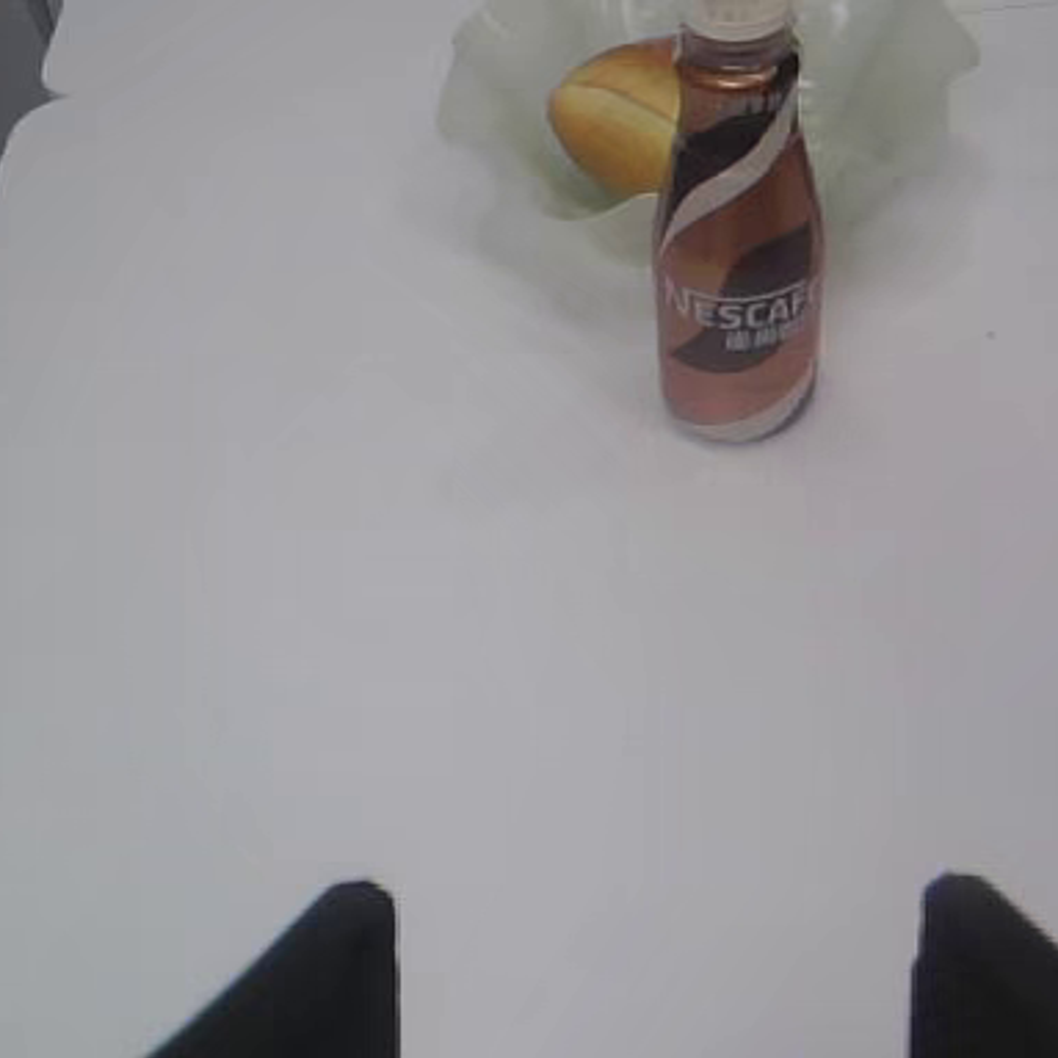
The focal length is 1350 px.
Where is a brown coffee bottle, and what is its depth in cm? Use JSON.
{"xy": [741, 222], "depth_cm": 42.3}
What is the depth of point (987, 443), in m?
0.485
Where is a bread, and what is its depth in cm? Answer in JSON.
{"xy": [617, 103], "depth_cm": 54.1}
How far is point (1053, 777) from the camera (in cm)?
39.8
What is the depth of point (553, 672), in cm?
43.4
